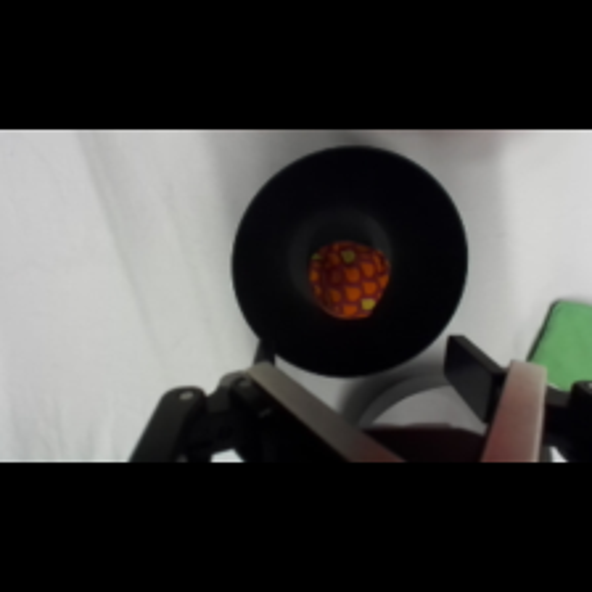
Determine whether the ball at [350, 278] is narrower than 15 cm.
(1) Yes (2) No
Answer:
1
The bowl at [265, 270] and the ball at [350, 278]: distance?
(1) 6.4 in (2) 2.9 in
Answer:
2
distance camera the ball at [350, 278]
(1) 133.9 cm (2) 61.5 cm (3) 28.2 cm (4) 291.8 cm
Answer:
3
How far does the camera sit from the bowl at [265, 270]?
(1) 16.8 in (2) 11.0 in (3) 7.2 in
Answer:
2
